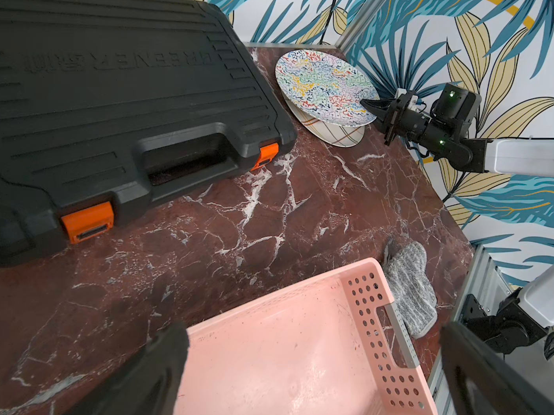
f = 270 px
Prompt: Estimate the straight-line distance from the gripper tips to the pink basket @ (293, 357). A rough figure will do.
Response: 0.31 m

